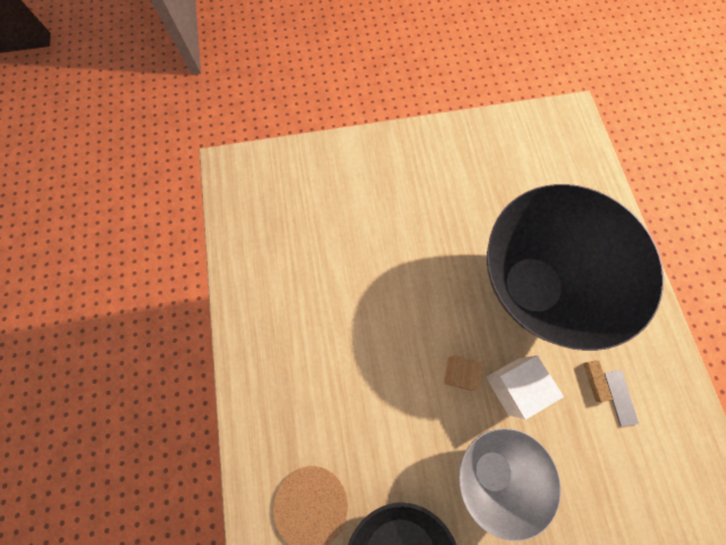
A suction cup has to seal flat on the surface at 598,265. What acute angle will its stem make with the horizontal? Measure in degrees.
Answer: ~33°.
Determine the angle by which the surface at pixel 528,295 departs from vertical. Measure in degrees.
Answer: ~90°.
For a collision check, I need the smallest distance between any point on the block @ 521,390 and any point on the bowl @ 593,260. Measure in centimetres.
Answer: ~3 cm.
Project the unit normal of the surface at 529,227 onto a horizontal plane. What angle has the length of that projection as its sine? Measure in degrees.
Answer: ~57°.
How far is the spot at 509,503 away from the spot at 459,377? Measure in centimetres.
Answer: ~16 cm.
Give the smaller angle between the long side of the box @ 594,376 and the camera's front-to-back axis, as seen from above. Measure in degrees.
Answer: ~11°.
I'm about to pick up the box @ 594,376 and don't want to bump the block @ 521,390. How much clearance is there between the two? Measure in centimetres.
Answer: ~7 cm.
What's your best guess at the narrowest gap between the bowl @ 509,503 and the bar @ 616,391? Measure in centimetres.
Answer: ~13 cm.
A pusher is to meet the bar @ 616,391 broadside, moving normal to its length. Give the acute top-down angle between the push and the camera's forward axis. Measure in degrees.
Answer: ~82°.
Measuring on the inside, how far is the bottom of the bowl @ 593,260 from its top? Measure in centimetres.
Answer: ~11 cm.
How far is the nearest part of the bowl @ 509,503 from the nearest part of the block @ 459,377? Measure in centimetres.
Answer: ~5 cm.
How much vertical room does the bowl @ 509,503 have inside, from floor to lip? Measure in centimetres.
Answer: ~5 cm.
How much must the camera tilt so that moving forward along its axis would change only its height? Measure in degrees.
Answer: ~16°.
